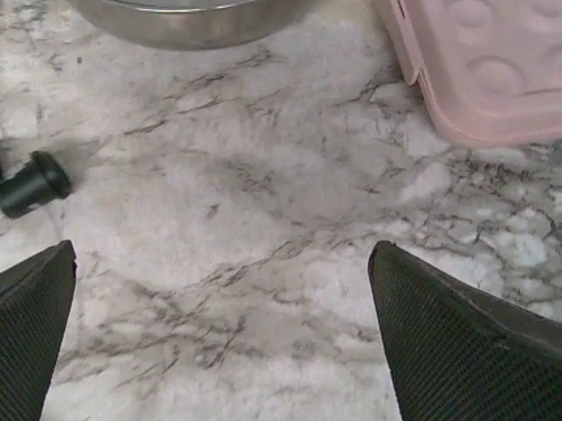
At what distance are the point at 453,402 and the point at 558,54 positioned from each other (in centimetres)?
28.3

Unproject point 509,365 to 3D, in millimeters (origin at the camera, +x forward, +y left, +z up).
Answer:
(81, -34, -23)

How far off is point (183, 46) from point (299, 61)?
0.088 m

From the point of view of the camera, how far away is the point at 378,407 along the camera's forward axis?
29.7cm

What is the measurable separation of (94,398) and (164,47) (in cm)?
23.4

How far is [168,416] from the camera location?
0.945 feet

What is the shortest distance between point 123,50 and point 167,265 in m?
0.176

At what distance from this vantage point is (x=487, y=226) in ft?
1.114

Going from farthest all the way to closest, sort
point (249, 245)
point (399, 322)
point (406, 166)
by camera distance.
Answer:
point (406, 166), point (249, 245), point (399, 322)

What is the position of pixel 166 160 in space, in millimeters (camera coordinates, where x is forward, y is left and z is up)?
(346, 79, 34)

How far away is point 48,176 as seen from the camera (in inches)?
12.07

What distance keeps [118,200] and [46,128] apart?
0.266 feet

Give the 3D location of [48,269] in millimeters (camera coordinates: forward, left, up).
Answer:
(123, 58, -15)

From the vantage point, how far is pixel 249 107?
0.365 m

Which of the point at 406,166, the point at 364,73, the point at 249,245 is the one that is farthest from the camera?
the point at 364,73

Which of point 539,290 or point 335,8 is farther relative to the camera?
point 335,8

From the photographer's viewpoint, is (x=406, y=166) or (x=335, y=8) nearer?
(x=406, y=166)

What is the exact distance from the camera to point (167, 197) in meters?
0.337

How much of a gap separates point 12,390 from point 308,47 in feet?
1.097

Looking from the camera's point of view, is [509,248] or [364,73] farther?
[364,73]

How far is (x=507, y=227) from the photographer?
1.115 feet

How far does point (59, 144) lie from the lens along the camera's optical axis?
348 millimetres

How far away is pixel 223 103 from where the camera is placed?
1.196 ft
